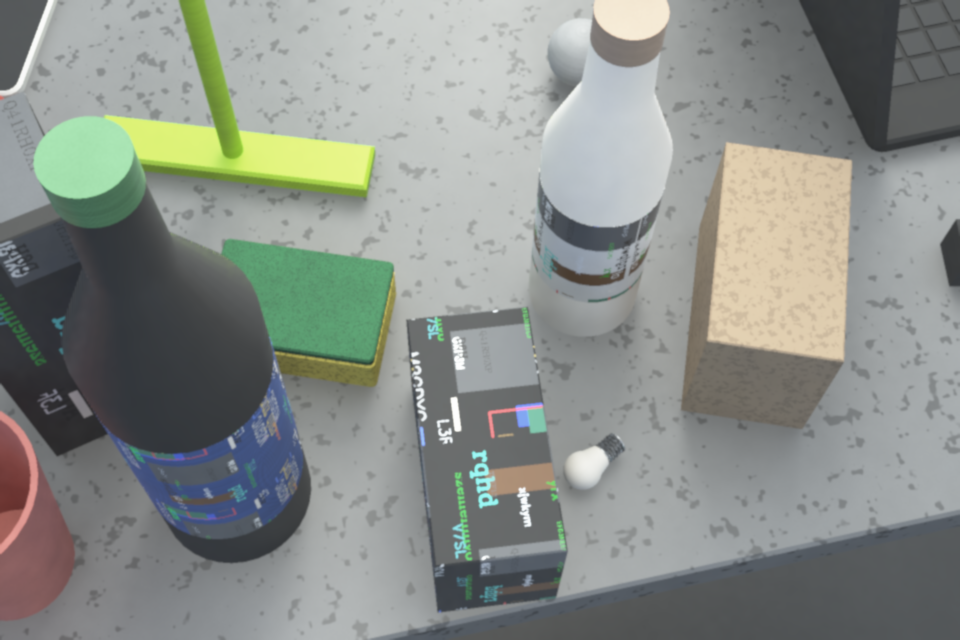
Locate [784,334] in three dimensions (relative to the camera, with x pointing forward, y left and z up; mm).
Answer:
(609, -144, -7)

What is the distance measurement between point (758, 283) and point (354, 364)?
207mm

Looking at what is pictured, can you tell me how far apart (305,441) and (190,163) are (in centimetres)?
18.1

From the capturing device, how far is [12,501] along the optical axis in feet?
2.10

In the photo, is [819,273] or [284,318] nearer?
[819,273]

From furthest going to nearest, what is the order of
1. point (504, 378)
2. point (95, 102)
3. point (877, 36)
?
point (95, 102) → point (877, 36) → point (504, 378)

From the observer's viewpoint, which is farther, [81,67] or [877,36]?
[81,67]

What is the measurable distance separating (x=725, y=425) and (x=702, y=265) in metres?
0.09

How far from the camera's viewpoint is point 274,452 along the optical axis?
0.56m

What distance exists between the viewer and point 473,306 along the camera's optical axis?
0.71m

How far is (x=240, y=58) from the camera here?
785mm

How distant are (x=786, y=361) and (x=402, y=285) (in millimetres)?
218

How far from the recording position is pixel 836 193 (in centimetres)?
64.6

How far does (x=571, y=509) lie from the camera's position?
0.66 meters

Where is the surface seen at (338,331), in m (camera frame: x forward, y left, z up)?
(0.663, 0.073, -0.006)

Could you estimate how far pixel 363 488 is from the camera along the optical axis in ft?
2.17

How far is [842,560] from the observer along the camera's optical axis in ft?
4.94
